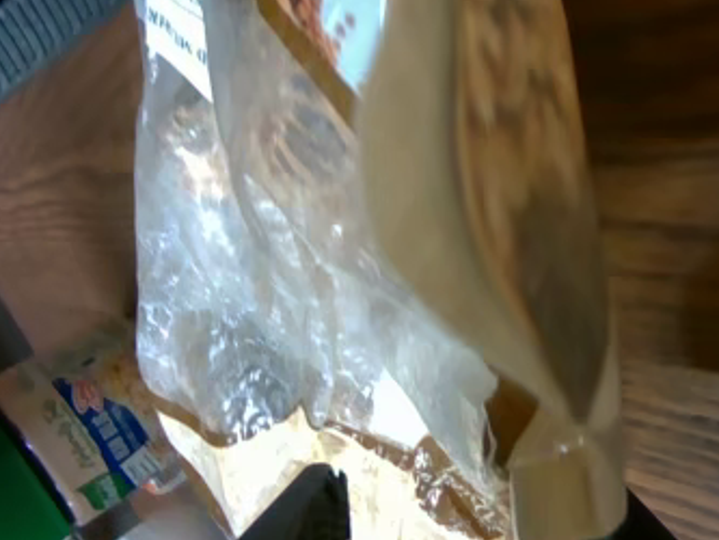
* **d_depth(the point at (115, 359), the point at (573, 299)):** 223 mm
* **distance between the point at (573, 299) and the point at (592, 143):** 31 mm
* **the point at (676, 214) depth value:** 86 mm
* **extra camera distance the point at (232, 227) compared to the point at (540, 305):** 56 mm
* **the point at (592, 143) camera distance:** 92 mm
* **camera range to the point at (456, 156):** 64 mm
